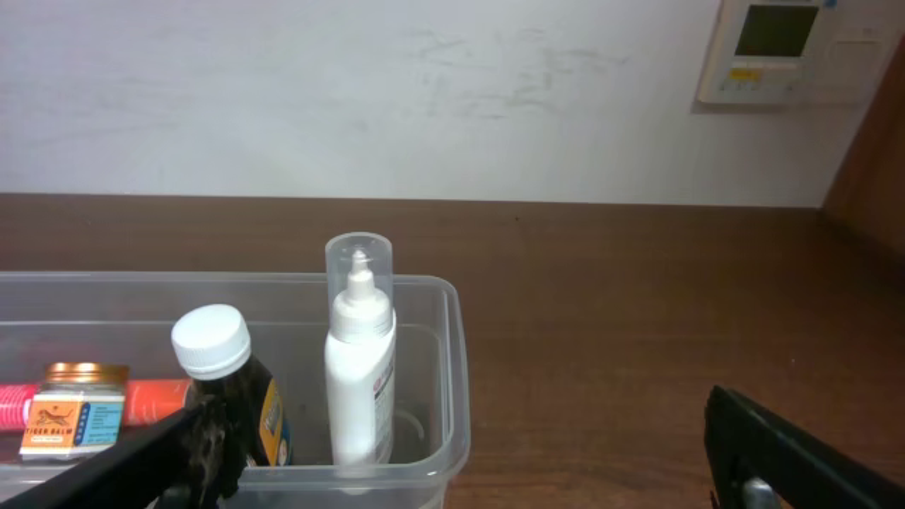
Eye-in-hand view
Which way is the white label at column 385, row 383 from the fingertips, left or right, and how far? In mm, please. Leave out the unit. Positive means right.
-31
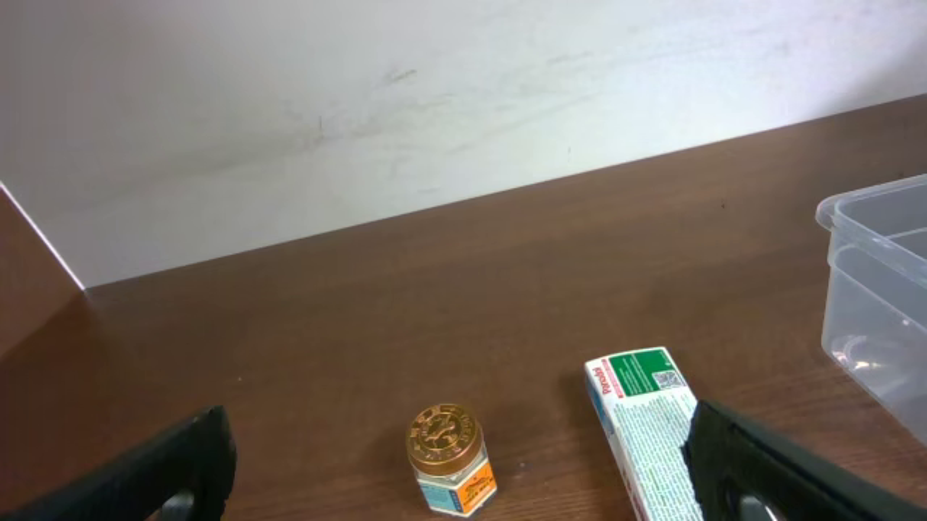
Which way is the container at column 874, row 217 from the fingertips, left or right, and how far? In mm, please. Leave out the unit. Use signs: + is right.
227
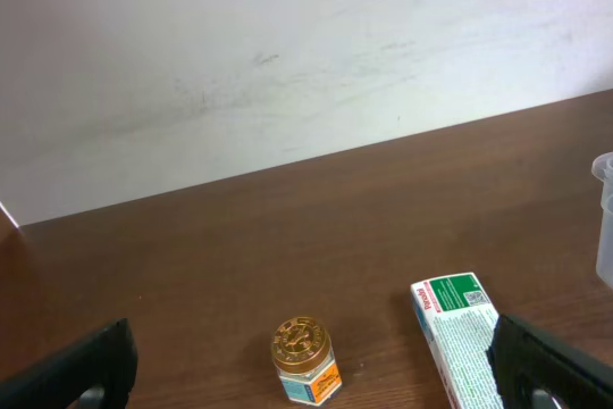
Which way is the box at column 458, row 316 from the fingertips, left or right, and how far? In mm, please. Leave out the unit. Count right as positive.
100
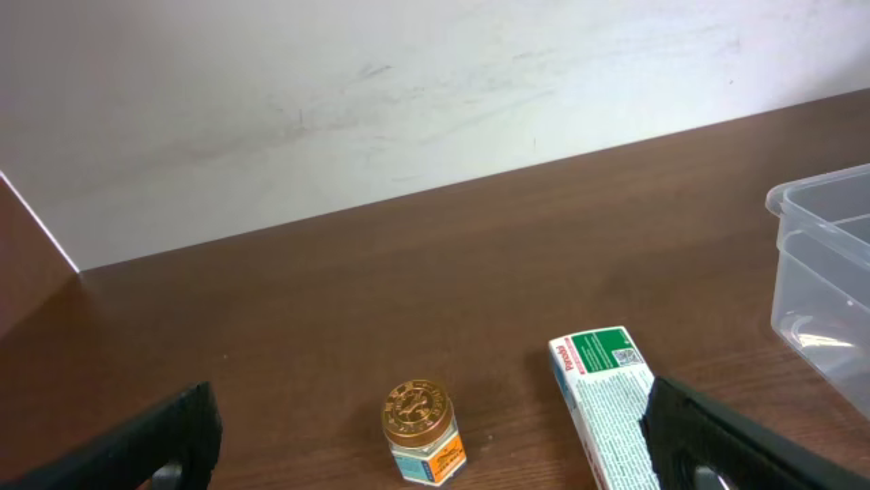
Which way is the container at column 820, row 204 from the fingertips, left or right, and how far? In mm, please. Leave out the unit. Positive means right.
227
